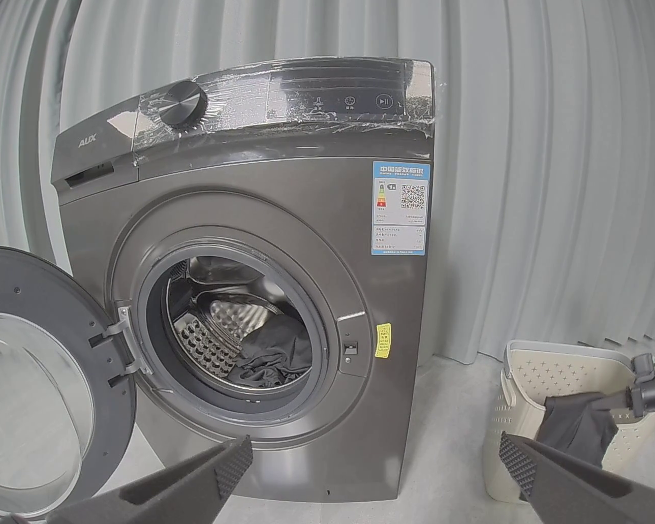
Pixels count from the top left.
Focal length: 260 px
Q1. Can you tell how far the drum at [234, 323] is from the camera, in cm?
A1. 71.7

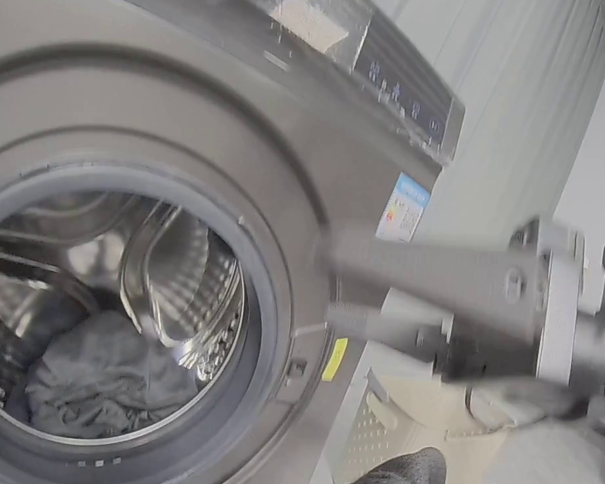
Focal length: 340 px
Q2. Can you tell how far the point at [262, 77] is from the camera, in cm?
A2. 26.3

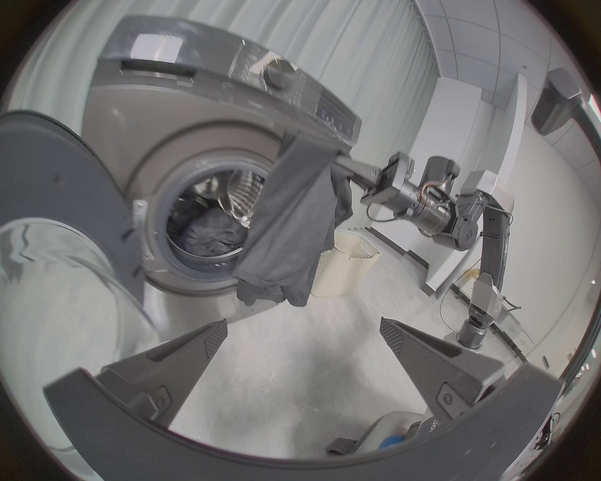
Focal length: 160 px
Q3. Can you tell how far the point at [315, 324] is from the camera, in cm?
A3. 75.8

